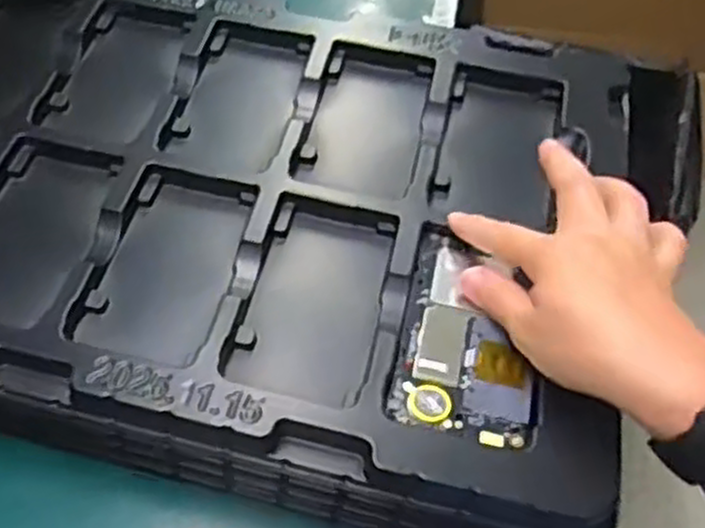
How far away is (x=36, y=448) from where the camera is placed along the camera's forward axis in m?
0.420

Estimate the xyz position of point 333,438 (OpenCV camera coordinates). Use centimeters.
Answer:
(-1.0, 8.3, 37.4)

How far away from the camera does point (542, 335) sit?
38.3 centimetres

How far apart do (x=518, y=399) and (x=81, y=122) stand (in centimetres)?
31.6

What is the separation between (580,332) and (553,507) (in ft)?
0.266

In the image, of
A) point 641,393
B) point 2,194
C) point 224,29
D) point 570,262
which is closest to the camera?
point 641,393

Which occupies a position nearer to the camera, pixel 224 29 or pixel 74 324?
pixel 74 324

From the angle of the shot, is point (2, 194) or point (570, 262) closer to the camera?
point (570, 262)

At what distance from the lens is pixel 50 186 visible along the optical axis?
1.547 feet

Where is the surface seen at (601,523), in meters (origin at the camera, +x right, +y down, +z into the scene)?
(0.112, 0.120, 0.373)

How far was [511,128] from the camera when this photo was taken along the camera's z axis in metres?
0.553

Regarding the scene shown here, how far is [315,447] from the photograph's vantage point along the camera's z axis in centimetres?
37.6

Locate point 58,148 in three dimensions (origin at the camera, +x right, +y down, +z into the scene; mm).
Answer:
(-186, -72, 484)

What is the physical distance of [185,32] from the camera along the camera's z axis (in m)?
0.553

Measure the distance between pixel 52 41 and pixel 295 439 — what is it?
338mm

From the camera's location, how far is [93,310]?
0.410 meters

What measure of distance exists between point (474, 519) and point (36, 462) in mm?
238

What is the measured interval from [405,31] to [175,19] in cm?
16.0

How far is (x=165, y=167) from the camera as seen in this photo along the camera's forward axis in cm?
47.2

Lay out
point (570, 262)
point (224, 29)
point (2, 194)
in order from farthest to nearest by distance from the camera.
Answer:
1. point (224, 29)
2. point (2, 194)
3. point (570, 262)

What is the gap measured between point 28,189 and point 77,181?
0.030 m

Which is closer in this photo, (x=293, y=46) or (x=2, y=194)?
(x=2, y=194)

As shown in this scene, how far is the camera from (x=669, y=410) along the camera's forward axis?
0.339 m
